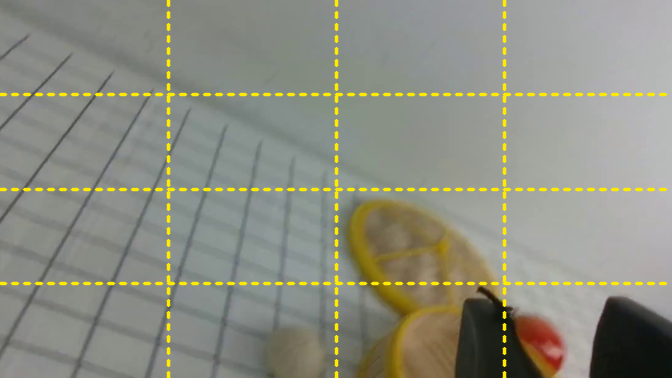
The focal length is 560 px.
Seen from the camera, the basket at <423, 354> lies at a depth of 19.9 inches.
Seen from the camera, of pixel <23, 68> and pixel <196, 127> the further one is pixel <196, 127>.
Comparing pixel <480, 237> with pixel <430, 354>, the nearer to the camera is pixel <430, 354>.
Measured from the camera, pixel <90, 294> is 17.2 inches away.
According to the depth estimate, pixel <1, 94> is 21.7 inches from the camera.
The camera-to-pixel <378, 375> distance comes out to 18.8 inches.
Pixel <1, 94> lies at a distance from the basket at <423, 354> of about 18.8 inches.
